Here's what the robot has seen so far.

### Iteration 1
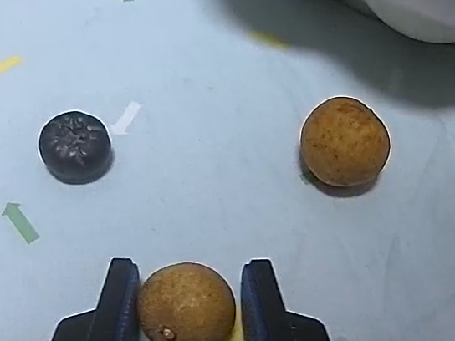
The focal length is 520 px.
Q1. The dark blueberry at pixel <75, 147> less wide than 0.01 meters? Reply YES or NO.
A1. NO.

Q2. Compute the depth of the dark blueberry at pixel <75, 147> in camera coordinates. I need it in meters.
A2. Roughly 0.144 meters.


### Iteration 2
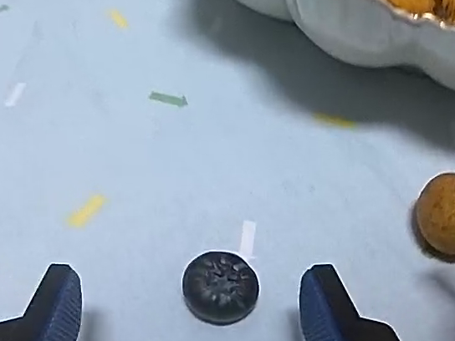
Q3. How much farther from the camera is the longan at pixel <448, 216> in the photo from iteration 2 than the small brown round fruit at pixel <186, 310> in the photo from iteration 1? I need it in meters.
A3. 0.034 meters.

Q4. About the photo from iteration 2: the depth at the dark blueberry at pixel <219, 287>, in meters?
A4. Roughly 0.139 meters.

